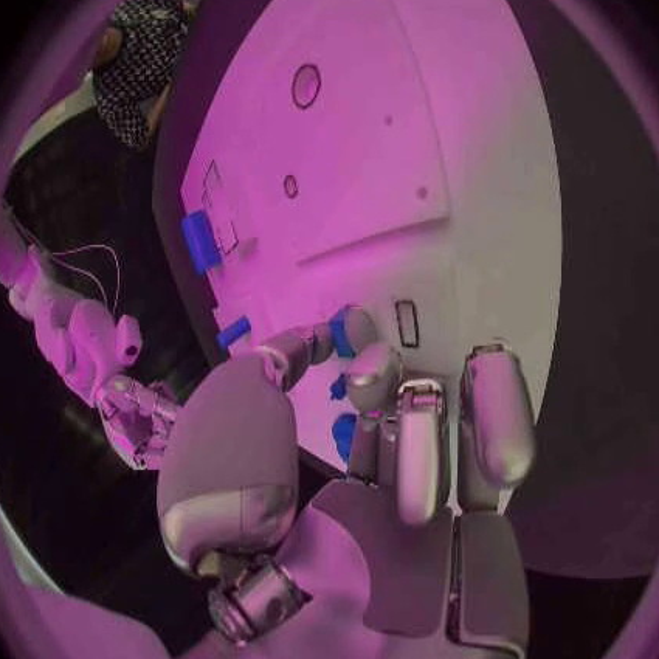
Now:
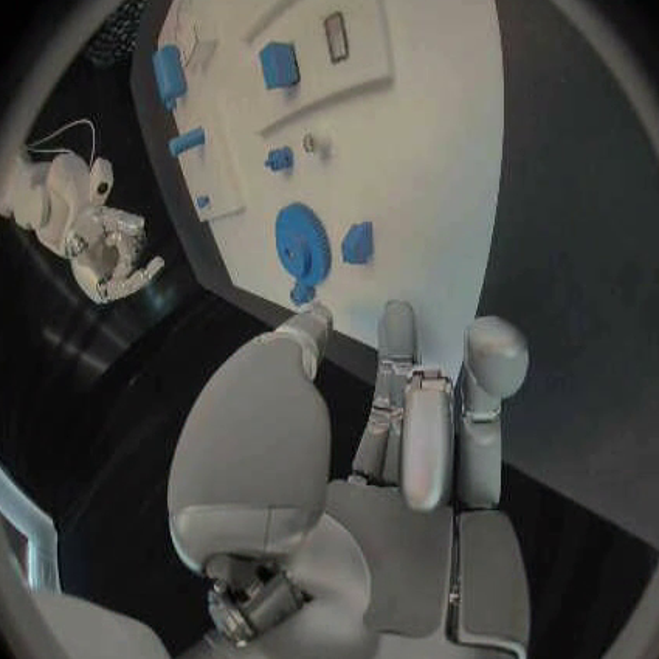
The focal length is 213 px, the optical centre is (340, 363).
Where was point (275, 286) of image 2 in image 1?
[321, 451]
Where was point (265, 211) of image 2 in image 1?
[316, 405]
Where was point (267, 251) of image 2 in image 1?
[315, 429]
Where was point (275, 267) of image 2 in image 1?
[322, 441]
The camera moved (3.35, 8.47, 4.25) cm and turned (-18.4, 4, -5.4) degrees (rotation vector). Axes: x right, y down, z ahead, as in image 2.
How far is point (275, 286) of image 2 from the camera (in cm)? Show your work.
In image 1: (321, 451)
Lens distortion: too large to triangulate
Depth ≈ 27.8 cm
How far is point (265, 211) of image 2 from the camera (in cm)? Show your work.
In image 1: (316, 405)
Lens distortion: too large to triangulate
Depth ≈ 19.3 cm
